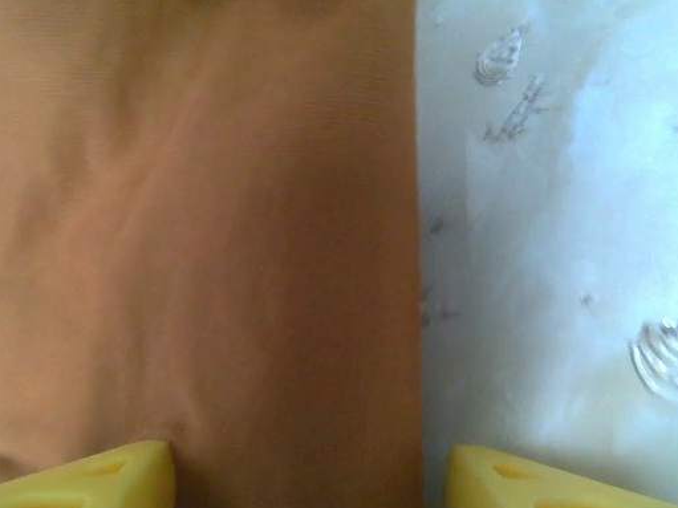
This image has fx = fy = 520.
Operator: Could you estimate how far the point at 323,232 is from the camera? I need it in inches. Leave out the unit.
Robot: 3.8
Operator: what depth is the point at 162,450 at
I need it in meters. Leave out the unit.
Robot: 0.084
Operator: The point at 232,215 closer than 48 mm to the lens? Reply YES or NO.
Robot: NO.
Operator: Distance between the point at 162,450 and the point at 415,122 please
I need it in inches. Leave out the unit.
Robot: 2.9
